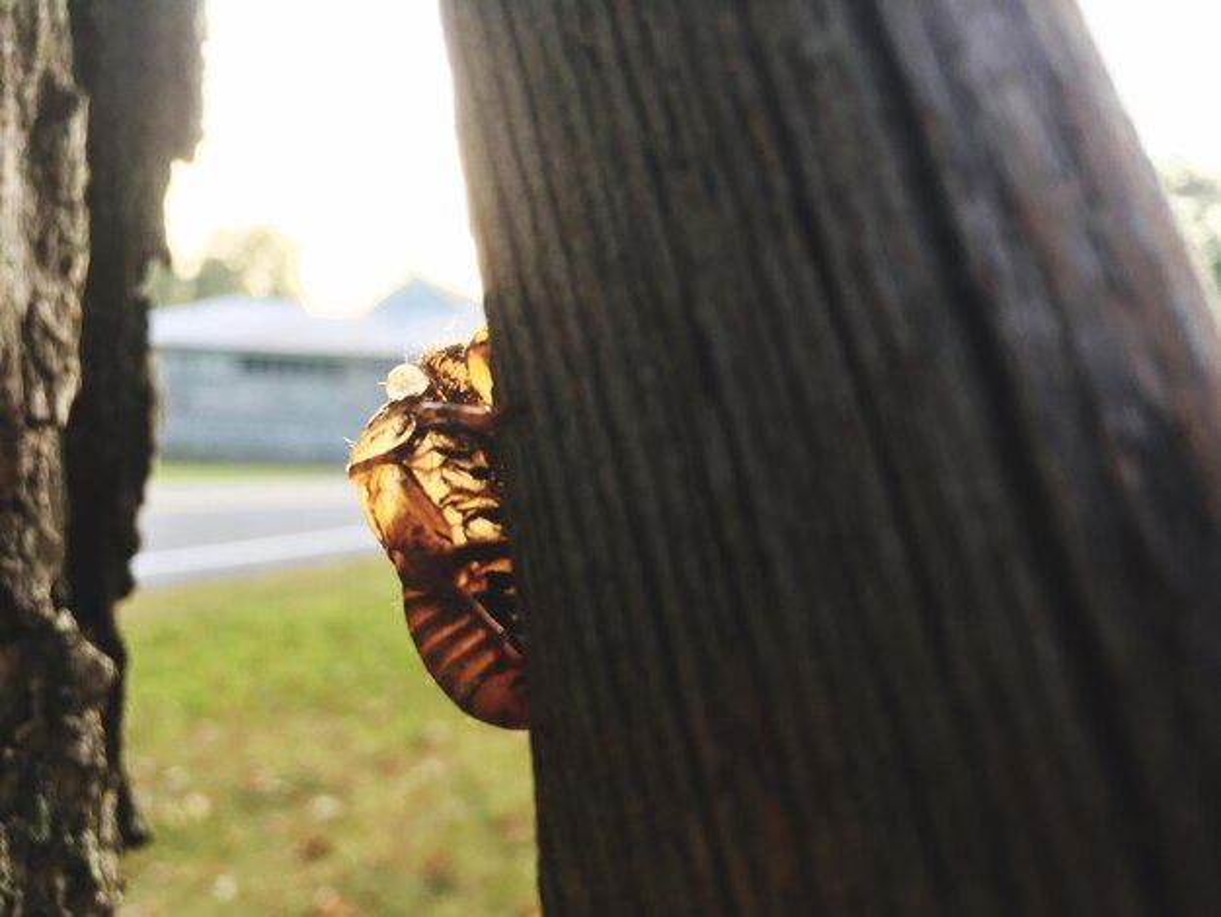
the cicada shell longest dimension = 0.027 m
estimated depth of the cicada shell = 0.125 m
